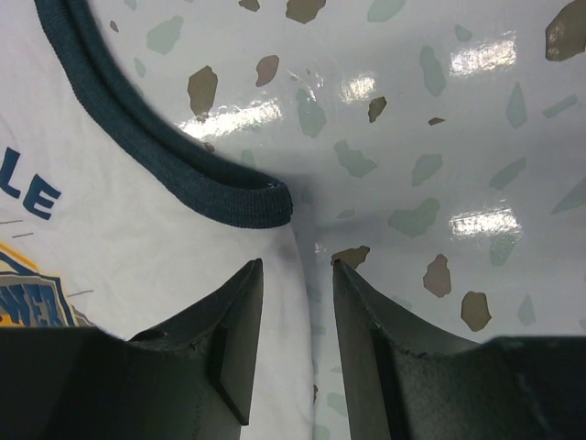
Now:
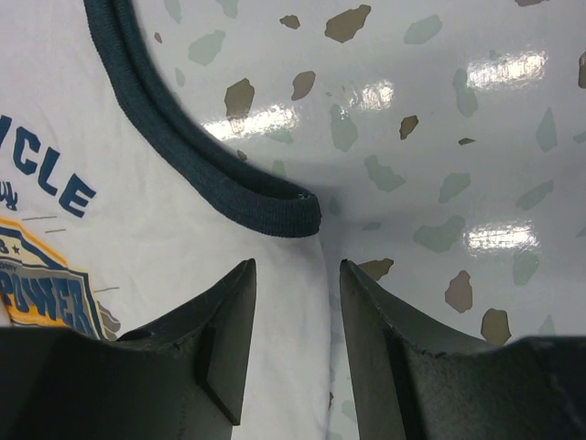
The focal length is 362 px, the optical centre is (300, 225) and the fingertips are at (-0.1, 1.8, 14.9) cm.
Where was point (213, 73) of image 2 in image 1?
[174, 62]
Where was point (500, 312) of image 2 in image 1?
[479, 294]
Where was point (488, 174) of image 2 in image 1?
[460, 154]
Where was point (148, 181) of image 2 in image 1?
[114, 177]
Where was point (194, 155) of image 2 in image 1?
[159, 148]
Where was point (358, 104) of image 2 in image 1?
[324, 88]
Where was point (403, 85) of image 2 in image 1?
[369, 65]
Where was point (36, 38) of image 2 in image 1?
out of view
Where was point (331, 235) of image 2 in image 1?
[304, 224]
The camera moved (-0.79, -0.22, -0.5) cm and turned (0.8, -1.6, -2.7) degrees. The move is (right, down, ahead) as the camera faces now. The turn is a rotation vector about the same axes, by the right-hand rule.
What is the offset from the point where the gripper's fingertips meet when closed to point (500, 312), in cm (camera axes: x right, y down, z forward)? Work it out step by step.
Same point in image 1: (479, 294)
Lens distortion: small, but the parallax is too slight for a reliable depth
Depth by eye ≈ 16.0 cm
Right of the camera ≈ 9.0 cm
Down from the camera ≈ 3.9 cm
Offset = (right, down, depth) - fingertips = (9.0, 3.9, 16.0) - (-0.1, 1.8, 14.9) = (9.1, 2.1, 1.1) cm
Is that point where the fingertips would close? no
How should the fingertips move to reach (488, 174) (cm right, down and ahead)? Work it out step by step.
Same point in image 1: (460, 154)
Lens distortion: small
Without the rotation = (460, 154) rotated by (-0.8, 1.6, 2.7) degrees = (475, 166)
Parallax in x = 475 - 488 = -13 px
Pixels from centre = 475 - 300 = 175 px
Depth = (focal length * move right - pixels from centre * move ahead) / parallax = (362 * (-0.79) - 175 * (-0.5)) / (-13) = (-285.98 - (-87.5)) / (-13) = -198.48 / (-13) = 15.3 cm
Right of the camera = (x - centre x) * depth / focal length = (488 - 300) * 15.3 / 362 = 7.9 cm
Down from the camera = (y - centre y) * depth / focal length = (174 - 225) * 15.3 / 362 = -2.2 cm
Offset = (right, down, depth) - fingertips = (7.9, -2.2, 15.3) - (-0.1, 1.8, 14.9) = (8.0, -4.0, 0.4) cm
Is that point where the fingertips would close? no
